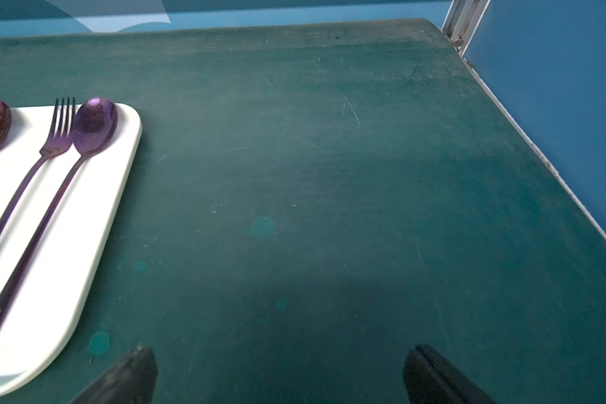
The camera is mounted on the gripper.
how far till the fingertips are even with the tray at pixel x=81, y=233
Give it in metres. Roughly 0.118 m ahead of the tips.
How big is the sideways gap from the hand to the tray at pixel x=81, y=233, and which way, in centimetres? It's 14.5 cm left.
